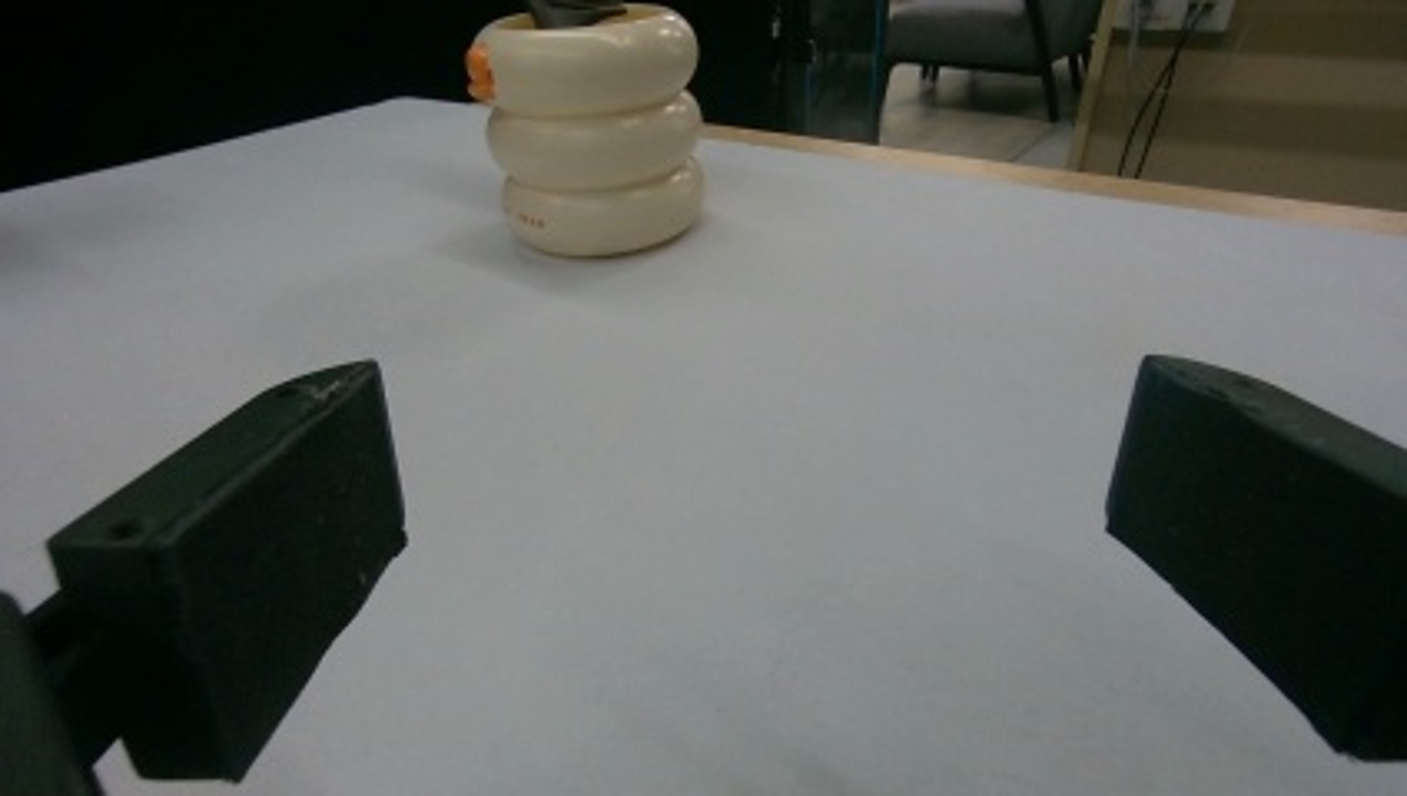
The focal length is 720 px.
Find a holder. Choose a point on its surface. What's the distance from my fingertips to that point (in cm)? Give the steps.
Where the fingertips would meet: at (759, 439), depth ~ 11.2 cm
Holder: at (592, 127), depth ~ 30.9 cm
Ahead = object depth - fingertip depth = 30.9 - 11.2 = 19.7 cm
Right of the fingertips ~ -5.6 cm
Down from the fingertips ~ -12.2 cm
Total distance = sqrt(ahead**2 + right**2 + down**2) = sqrt(19.7**2 + (-5.6)**2 + (-12.2)**2) = 23.8 cm
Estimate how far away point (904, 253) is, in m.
0.33
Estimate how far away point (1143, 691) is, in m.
0.15
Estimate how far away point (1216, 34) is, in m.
1.20
